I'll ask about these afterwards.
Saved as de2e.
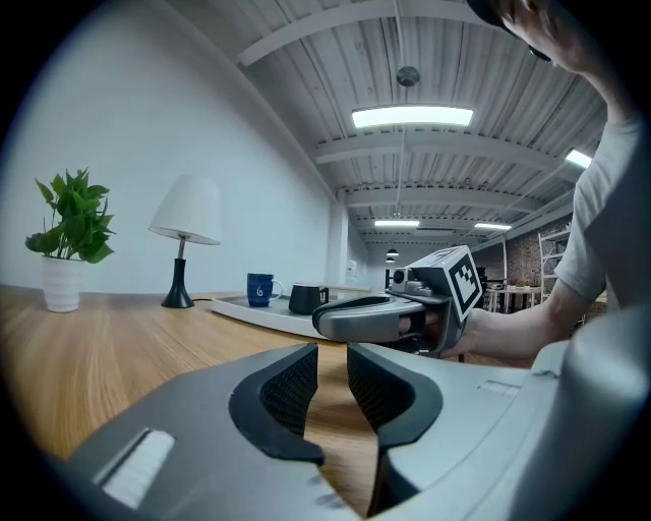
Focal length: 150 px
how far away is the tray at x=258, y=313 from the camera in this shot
around 0.30 m

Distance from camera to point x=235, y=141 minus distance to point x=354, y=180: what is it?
around -1.92 m

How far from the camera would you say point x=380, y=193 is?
around 3.16 m

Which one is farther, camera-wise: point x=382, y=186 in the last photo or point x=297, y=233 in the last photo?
point x=382, y=186 in the last photo

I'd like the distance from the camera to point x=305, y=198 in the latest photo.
around 2.24 m

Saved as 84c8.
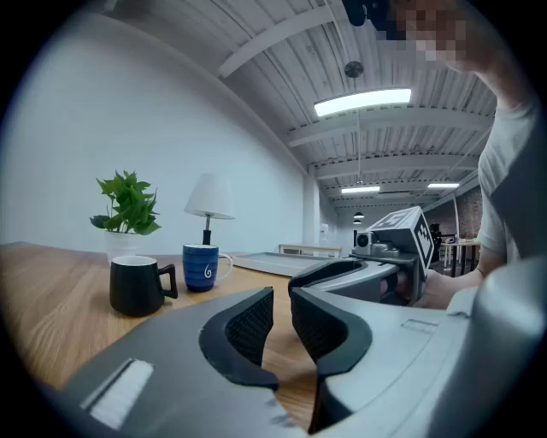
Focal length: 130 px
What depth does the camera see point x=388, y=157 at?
around 2.44 m

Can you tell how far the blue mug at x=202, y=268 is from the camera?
around 0.22 m

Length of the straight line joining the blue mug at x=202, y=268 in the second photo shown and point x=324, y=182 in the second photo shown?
around 4.39 m

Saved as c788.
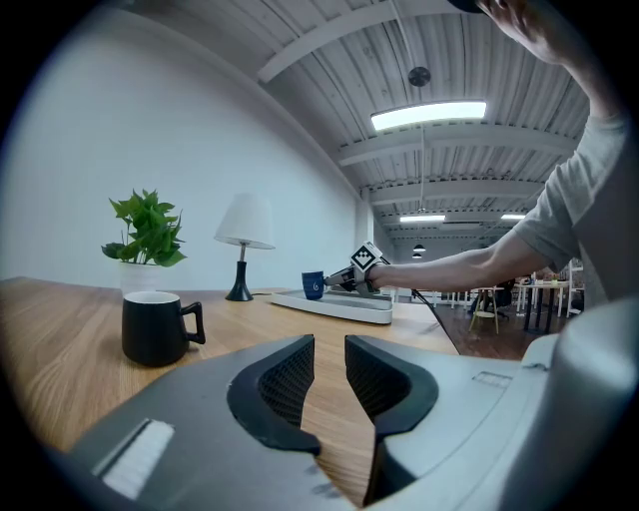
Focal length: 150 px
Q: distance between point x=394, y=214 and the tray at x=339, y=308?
around 4.51 m

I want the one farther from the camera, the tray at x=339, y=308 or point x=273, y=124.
point x=273, y=124

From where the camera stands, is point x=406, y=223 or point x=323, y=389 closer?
point x=323, y=389

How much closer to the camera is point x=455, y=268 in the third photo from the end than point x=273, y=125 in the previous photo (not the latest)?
1.75 m

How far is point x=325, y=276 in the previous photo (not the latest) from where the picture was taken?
around 0.15 m

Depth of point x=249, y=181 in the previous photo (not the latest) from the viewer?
around 1.66 m

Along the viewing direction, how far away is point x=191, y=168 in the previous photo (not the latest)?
around 1.04 m

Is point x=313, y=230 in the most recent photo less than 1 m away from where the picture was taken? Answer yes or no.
no

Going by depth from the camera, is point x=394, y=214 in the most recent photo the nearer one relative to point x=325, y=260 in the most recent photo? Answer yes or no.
no

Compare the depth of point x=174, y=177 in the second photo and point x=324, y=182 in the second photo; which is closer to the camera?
point x=174, y=177 in the second photo

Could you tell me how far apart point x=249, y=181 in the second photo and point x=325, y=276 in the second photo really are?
around 1.67 m

